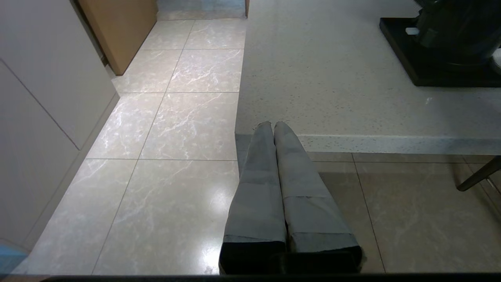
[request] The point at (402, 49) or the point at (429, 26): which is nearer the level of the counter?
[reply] the point at (402, 49)
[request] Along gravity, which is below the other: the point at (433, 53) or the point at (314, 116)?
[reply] the point at (314, 116)
